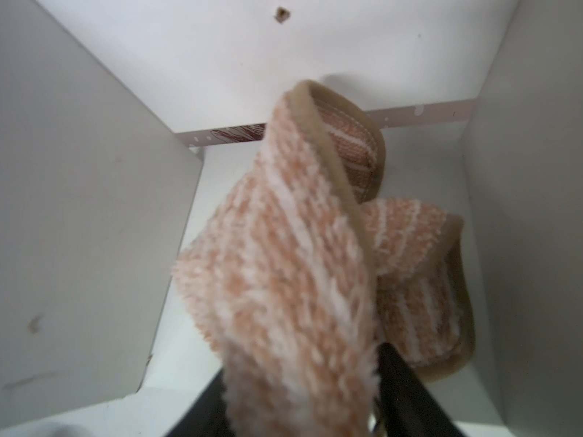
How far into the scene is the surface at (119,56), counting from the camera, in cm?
12.3 cm
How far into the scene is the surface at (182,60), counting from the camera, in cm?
12.0 cm
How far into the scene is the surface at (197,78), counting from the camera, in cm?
12.8 cm
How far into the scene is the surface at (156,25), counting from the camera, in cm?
10.6 cm
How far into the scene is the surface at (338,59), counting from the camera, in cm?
10.4 cm
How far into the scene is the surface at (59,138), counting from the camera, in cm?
11.6 cm
